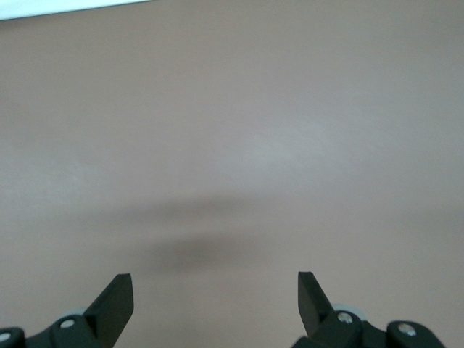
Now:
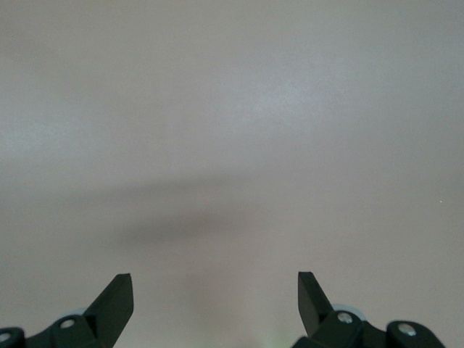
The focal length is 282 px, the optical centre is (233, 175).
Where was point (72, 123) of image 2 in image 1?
[55, 207]
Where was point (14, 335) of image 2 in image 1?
on the gripper
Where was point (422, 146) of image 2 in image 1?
out of view
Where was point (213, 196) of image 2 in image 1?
[231, 311]
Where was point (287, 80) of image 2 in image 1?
[333, 160]
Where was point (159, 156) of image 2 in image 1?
[162, 254]
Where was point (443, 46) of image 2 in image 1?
out of view
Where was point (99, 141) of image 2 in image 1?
[86, 231]
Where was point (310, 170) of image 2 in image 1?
[366, 280]
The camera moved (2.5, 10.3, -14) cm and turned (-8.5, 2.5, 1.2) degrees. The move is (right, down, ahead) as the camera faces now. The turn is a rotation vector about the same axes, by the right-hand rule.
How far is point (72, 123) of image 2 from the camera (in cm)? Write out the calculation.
In image 1: (55, 207)
Lens distortion: small
Corrected for the turn = (55, 207) rotated by (8.5, -2.5, -1.2) degrees = (39, 169)
Disparity in y = 169 - 123 = 46 px
Pixels from centre = 169 - 175 = -6 px
Depth = (focal length * move down - pixels from centre * move ahead) / disparity = (282 * 10.3 - (-6) * (-14)) / 46 = (2904.6 - 84) / 46 = 2820.6 / 46 = 61.3 cm
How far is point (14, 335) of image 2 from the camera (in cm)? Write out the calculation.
In image 1: it moves with the camera, so can't triangulate
Estimated depth ≈ 9.7 cm
